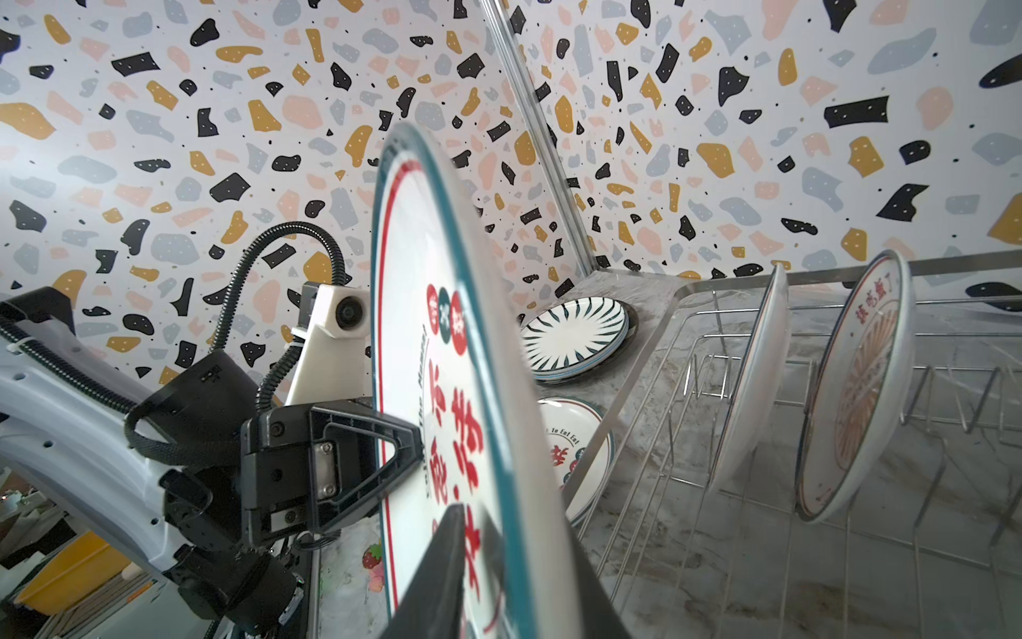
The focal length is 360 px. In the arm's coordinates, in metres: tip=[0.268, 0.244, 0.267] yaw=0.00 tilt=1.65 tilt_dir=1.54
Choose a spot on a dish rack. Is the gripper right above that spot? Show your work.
Dish rack: pixel (718, 564)
Spot straight below the gripper: below the picture
Offset right in the picture ~ 0.079 m
Offset up in the picture ~ 0.125 m
Picture right, in the arm's axes = (cos(yaw), sin(yaw)) = (cos(0.00), sin(0.00)) = (1.000, 0.000)
Picture up, in the arm's axes = (-sin(yaw), cos(yaw)) = (0.000, 1.000)
Move = offset right * picture right + offset up * picture up = 0.079 * (1.000, 0.000) + 0.125 * (0.000, 1.000) = (0.079, 0.125) m
Goal = tip + move = (0.268, 0.244) + (0.079, 0.125) = (0.347, 0.369) m
Distance to move = sqrt(0.079**2 + 0.125**2) = 0.148 m
Lined up (within 0.02 m)? 0.148 >= 0.02, so no
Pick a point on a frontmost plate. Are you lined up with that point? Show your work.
Frontmost plate: pixel (857, 402)
Spot straight below the gripper: below the picture
Offset right in the picture ~ 0.202 m
Offset up in the picture ~ 0.140 m
Picture right, in the arm's axes = (cos(yaw), sin(yaw)) = (cos(0.00), sin(0.00)) = (1.000, 0.000)
Picture up, in the arm's axes = (-sin(yaw), cos(yaw)) = (0.000, 1.000)
Move = offset right * picture right + offset up * picture up = 0.202 * (1.000, 0.000) + 0.140 * (0.000, 1.000) = (0.202, 0.140) m
Goal = tip + move = (0.268, 0.244) + (0.202, 0.140) = (0.470, 0.384) m
Distance to move = sqrt(0.202**2 + 0.140**2) = 0.246 m
Lined up (within 0.02 m)? 0.246 >= 0.02, so no
